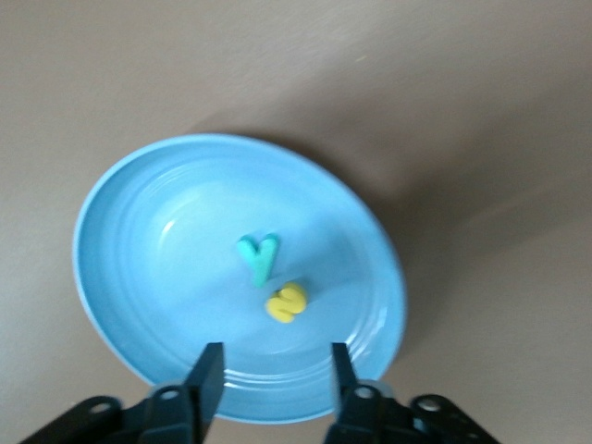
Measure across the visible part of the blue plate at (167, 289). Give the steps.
Actual size: about 19.2 cm
Edges: (84, 202), (395, 350)
Size in the image = sqrt((395 - 84)^2 + (350 - 202)^2) = 344 px
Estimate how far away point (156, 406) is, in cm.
10.8
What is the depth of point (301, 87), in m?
0.18
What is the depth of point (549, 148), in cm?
17.4
